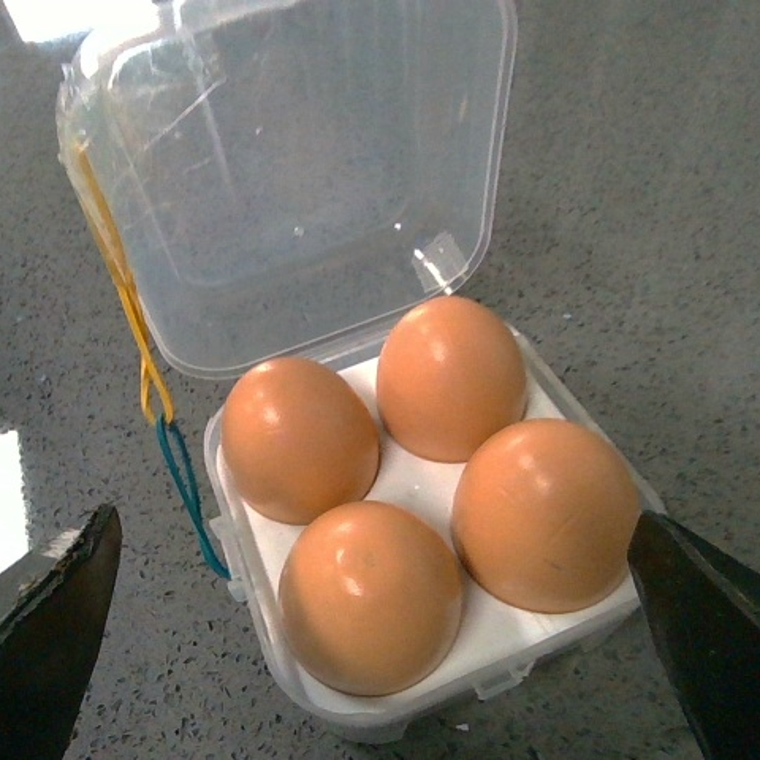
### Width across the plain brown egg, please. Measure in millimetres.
I'd say 41 mm.

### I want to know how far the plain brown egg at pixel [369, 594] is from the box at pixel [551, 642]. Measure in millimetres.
46 mm or so.

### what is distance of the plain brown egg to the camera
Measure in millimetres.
Close to 131 mm.

